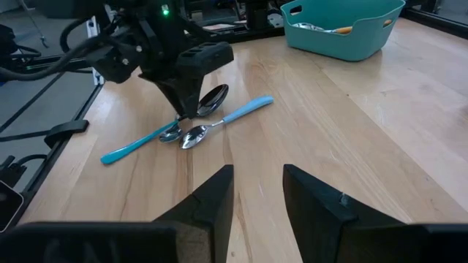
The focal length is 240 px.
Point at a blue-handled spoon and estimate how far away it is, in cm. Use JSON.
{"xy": [195, 134], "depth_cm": 30.6}
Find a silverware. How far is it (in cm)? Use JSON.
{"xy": [212, 101], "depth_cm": 34.4}
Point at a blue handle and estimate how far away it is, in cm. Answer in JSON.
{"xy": [262, 101], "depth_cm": 34.8}
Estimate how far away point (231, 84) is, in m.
0.417
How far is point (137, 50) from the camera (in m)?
0.242
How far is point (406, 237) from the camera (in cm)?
3.9
